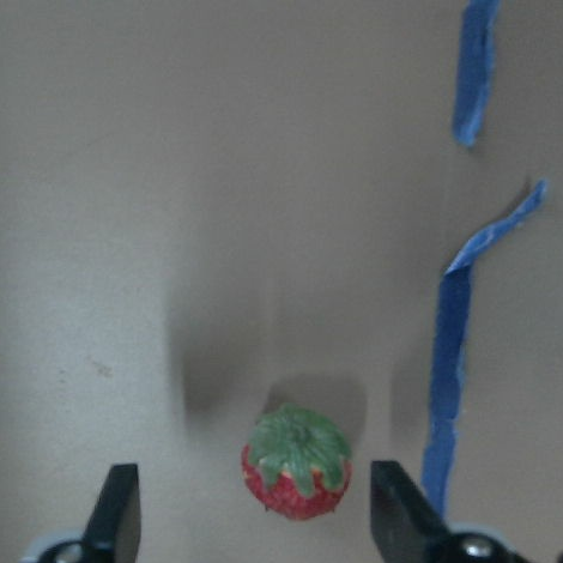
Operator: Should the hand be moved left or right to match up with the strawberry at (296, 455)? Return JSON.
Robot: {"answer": "right"}
